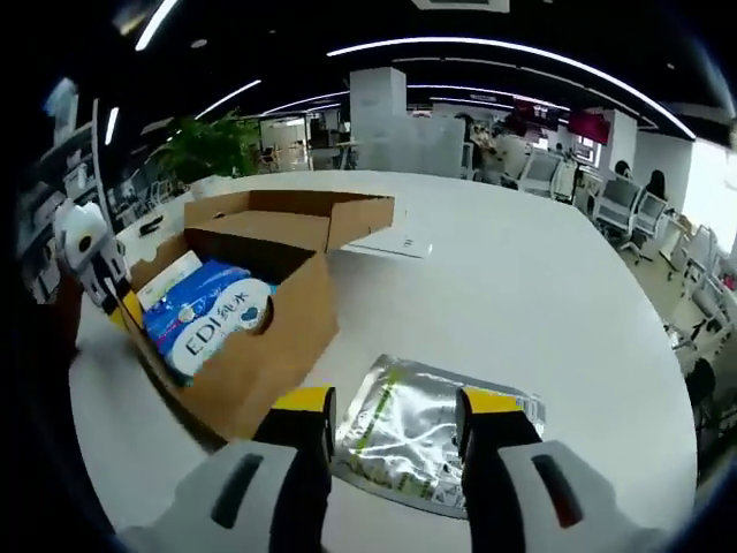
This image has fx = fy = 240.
[INFO] which farther the spot at pixel (399, 232) vs the spot at pixel (408, 316): The spot at pixel (399, 232).
[INFO] the spot at pixel (308, 126) depth from viewpoint: 175in.
[INFO] the spot at pixel (202, 350) or the spot at pixel (443, 274) in front: The spot at pixel (202, 350).
[INFO] distance between the spot at pixel (408, 316) and the spot at pixel (308, 126): 225in.
[INFO] the spot at pixel (238, 235) vs the spot at pixel (298, 298) farther: The spot at pixel (238, 235).
